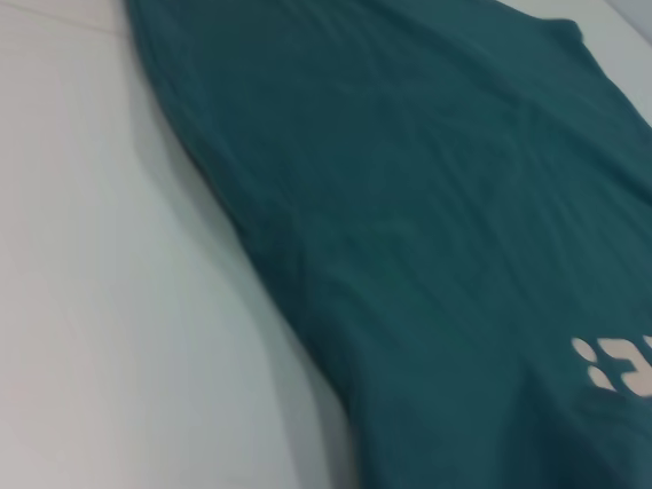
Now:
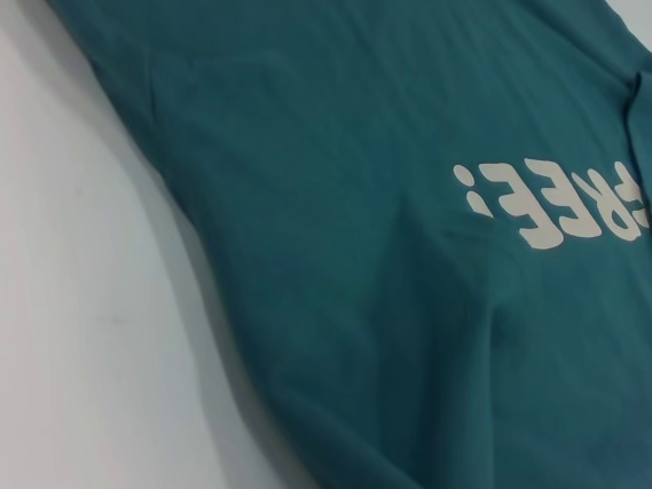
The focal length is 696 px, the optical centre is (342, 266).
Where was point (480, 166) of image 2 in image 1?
[600, 341]
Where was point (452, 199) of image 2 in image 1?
[574, 373]
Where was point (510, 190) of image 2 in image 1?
[633, 368]
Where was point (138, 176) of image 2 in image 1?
[271, 331]
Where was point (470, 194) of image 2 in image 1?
[592, 368]
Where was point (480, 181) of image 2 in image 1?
[602, 356]
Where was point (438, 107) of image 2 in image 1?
[552, 278]
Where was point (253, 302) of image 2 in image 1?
[382, 469]
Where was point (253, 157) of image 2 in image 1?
[379, 317]
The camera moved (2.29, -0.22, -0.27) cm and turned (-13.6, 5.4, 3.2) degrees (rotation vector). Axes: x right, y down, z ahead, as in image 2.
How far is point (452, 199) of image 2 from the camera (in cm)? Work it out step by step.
In image 1: (574, 373)
Lens distortion: small
Without the rotation = (574, 373) rotated by (13.6, -5.4, -3.2) degrees = (503, 195)
Parallax in x = 503 − 452 = 51 px
Pixels from centre = 503 − 342 = 161 px
Depth = (focal length × move right − pixels from centre × move ahead) / parallax = (696 × 2.29 − 161 × (-0.27)) / 51 = (1593.84 − (-43.47)) / 51 = 1637.31 / 51 = 32.1 cm
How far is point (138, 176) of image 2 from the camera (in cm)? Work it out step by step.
In image 1: (271, 331)
Lens distortion: small
Without the rotation = (271, 331) rotated by (13.6, -5.4, -3.2) degrees = (202, 170)
Parallax in x = 202 − 138 = 64 px
Pixels from centre = 202 − 342 = -140 px
Depth = (focal length × move right − pixels from centre × move ahead) / parallax = (696 × 2.29 − (-140) × (-0.27)) / 64 = (1593.84 − 37.8) / 64 = 1556.04 / 64 = 24.3 cm
